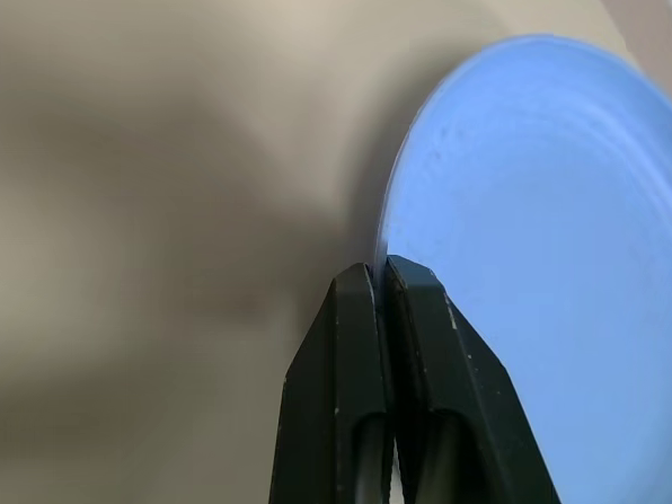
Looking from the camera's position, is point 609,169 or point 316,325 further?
point 609,169

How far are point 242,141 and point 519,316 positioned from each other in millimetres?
97

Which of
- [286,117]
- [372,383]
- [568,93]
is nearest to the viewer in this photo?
[372,383]

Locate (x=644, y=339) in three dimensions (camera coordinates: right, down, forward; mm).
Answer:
(121, 35, 175)

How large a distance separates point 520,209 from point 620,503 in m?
0.106

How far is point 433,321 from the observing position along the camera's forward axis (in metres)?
0.072

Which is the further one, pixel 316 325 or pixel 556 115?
pixel 556 115

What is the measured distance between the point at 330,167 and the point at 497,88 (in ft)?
0.211

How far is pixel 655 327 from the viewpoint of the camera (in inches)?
7.08

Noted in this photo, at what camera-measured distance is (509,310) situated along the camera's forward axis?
0.136m

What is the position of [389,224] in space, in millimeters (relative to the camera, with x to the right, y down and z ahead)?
(13, -7, 111)

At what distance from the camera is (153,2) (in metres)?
0.101

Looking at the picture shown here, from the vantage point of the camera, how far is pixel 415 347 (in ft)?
0.222

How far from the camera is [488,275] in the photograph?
0.447 ft

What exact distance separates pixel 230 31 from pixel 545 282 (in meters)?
0.124

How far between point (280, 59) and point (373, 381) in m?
0.090

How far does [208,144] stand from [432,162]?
6.2 centimetres

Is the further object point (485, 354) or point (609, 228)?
point (609, 228)

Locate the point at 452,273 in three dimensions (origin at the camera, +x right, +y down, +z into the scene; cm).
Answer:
(3.3, 0.6, 12.8)

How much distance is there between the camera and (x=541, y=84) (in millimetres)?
154

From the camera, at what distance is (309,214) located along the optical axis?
0.118 m

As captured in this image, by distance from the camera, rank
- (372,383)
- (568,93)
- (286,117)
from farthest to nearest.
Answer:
(568,93), (286,117), (372,383)

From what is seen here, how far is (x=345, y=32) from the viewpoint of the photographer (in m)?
0.131
